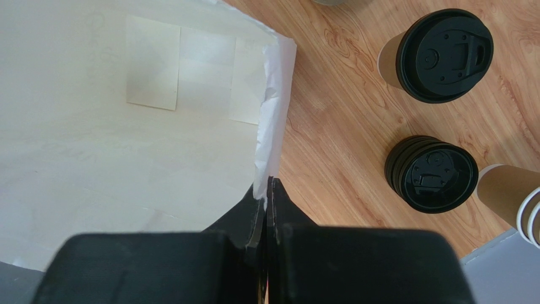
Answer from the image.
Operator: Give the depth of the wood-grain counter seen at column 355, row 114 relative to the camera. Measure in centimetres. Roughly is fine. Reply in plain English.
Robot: From the viewpoint of this photo, the wood-grain counter seen at column 355, row 114 is 37 centimeters away.
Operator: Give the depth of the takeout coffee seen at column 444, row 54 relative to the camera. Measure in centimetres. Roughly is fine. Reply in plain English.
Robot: From the viewpoint of this photo, the takeout coffee seen at column 444, row 54 is 26 centimeters away.
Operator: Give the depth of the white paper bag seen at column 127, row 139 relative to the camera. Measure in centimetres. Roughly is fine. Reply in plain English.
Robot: From the viewpoint of this photo, the white paper bag seen at column 127, row 139 is 35 centimeters away.
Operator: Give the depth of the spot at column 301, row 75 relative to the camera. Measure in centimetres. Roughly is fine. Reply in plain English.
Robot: From the viewpoint of this photo, the spot at column 301, row 75 is 36 centimeters away.
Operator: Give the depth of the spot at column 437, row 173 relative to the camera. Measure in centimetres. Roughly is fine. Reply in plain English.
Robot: From the viewpoint of this photo, the spot at column 437, row 173 is 34 centimeters away.
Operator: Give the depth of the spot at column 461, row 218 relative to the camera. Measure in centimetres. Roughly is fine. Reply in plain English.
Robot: From the viewpoint of this photo, the spot at column 461, row 218 is 42 centimeters away.
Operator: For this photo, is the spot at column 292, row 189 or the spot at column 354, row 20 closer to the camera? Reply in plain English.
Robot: Of the spot at column 292, row 189 and the spot at column 354, row 20, nearest the camera position is the spot at column 354, row 20.
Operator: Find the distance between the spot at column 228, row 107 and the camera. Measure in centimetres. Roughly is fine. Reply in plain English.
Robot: From the lens, the spot at column 228, row 107 is about 36 centimeters away.
